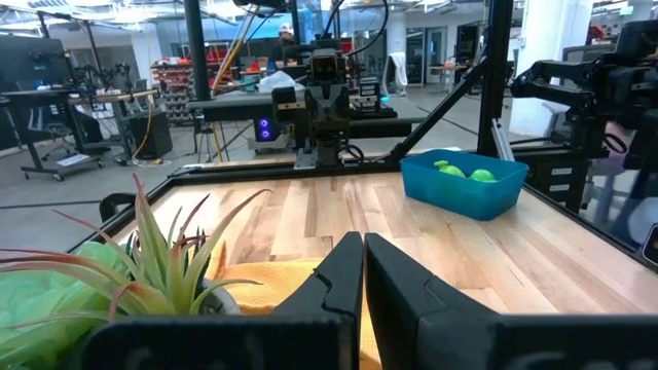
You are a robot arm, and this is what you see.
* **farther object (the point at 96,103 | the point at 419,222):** the point at 96,103
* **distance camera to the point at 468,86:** 73 cm
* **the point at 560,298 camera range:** 38 cm
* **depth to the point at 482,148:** 76 cm
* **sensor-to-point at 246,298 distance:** 38 cm
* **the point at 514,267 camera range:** 44 cm
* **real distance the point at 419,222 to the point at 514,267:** 16 cm
